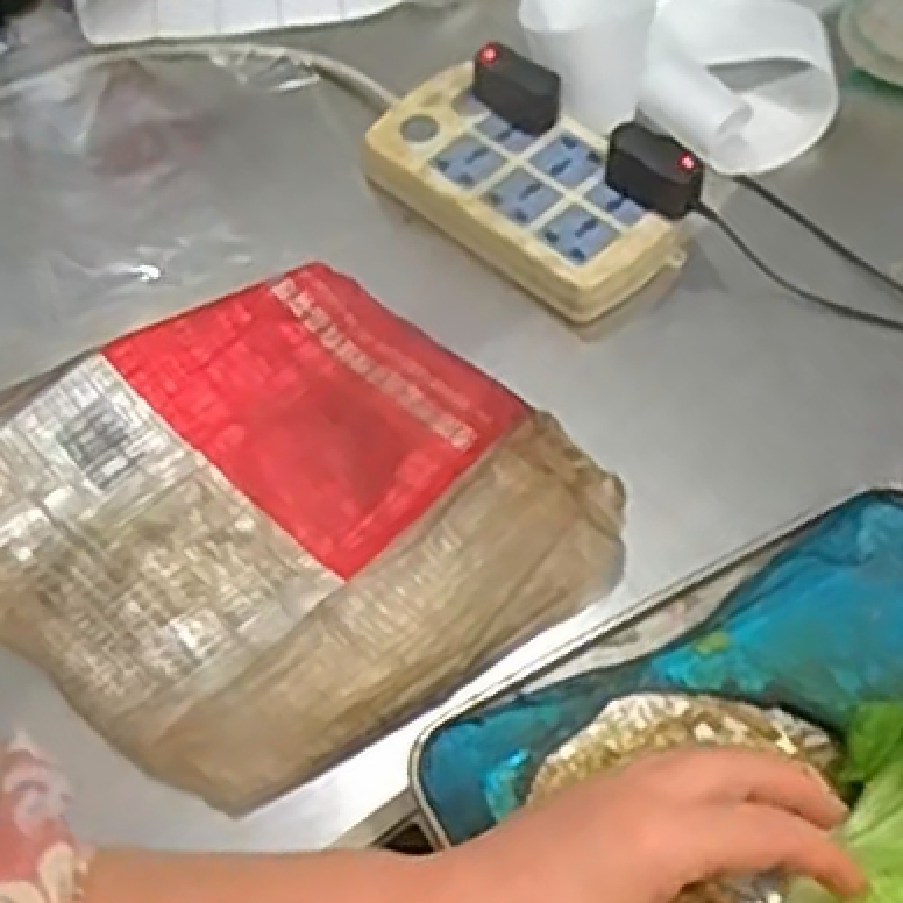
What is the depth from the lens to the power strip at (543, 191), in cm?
77.3
